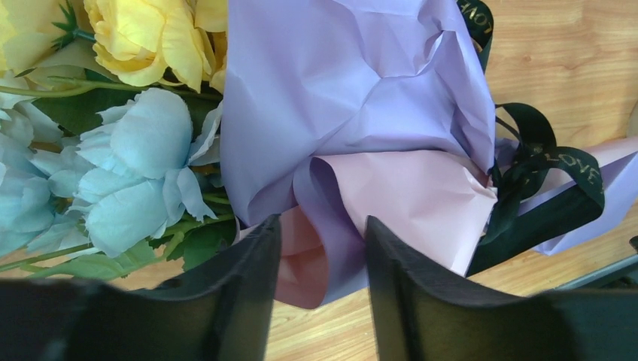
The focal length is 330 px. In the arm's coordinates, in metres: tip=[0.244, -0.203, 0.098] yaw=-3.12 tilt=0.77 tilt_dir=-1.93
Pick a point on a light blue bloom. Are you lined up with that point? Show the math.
Light blue bloom: pixel (136, 192)
Spot straight below the gripper: (321, 221)
Gap right in the image ~ -0.074 m
Gap up in the image ~ 0.019 m
Image right, in the arm's axes = (cos(yaw), sin(yaw)) = (cos(-3.12), sin(-3.12)) = (-1.000, -0.022)
Image up, in the arm's axes = (-sin(yaw), cos(yaw)) = (0.022, -1.000)
Move = gap right * image right + gap up * image up = -0.074 * (-1.000, -0.022) + 0.019 * (0.022, -1.000) = (0.074, -0.017) m
Goal = tip + move = (0.244, -0.203) + (0.074, -0.017) = (0.318, -0.220) m
Distance to move = sqrt(0.074**2 + (-0.017)**2) = 0.076 m
Lined up (within 0.02 m)? 0.076 >= 0.02, so no
